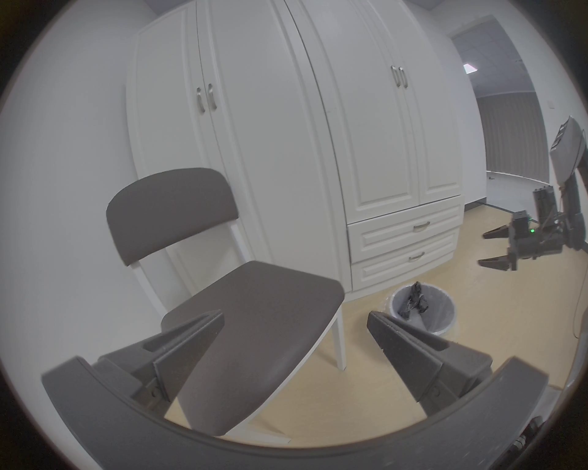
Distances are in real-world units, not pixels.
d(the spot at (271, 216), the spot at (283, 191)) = 0.10 meters
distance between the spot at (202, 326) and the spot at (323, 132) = 0.62 meters
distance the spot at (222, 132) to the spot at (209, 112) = 0.10 meters
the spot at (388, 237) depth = 0.66 meters
